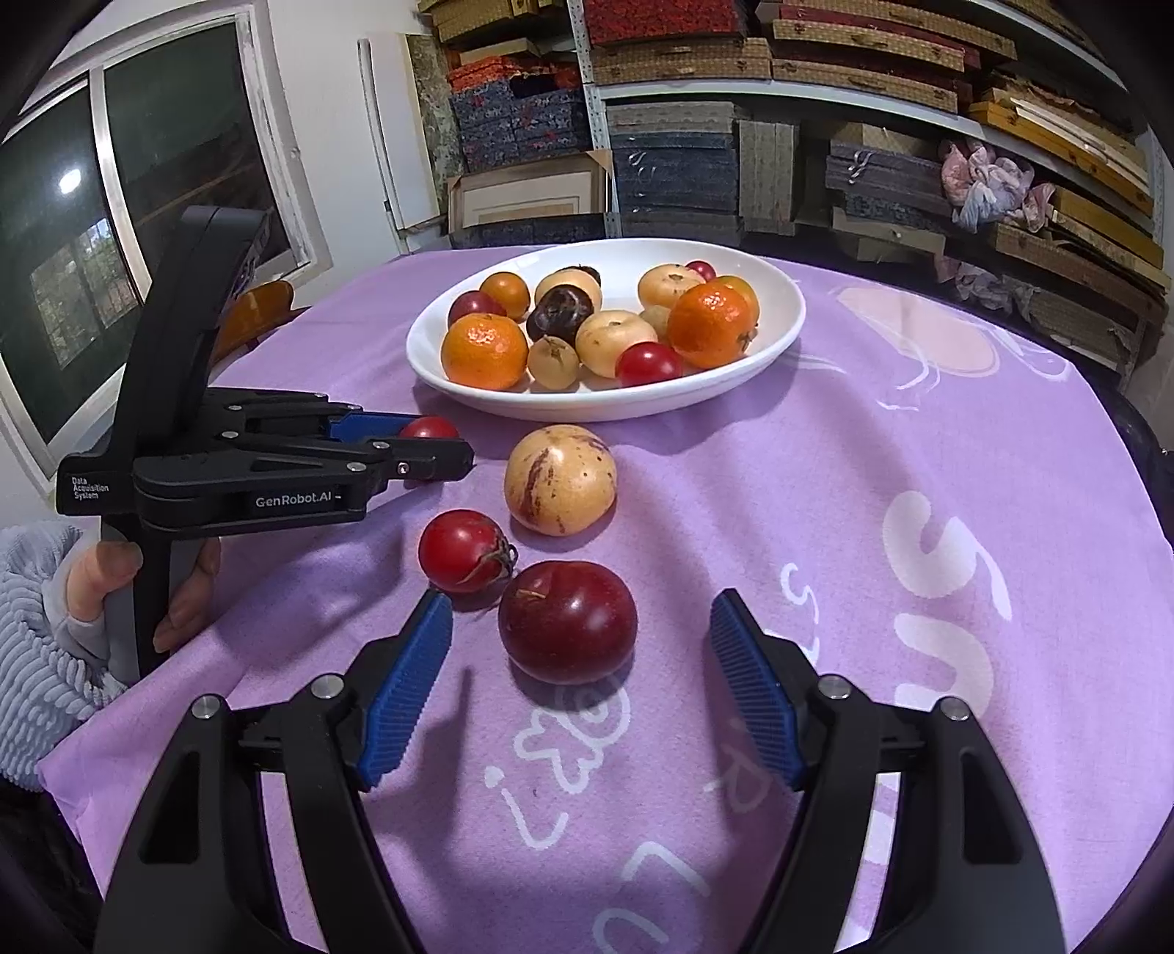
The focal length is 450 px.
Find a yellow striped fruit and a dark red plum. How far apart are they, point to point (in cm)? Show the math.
Yellow striped fruit: pixel (560, 479), depth ≈ 16.5 cm
Dark red plum: pixel (567, 622), depth ≈ 11.6 cm
Gap in the image plane ≈ 3.9 cm
Depth gap = 16.5 - 11.6 = 4.9 cm
Distance = √(gap in the image plane² + depth gap²) = √(3.9² + 4.9²) = 6.3 cm
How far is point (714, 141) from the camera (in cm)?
100.1
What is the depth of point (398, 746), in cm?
6.7
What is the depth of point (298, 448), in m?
0.139
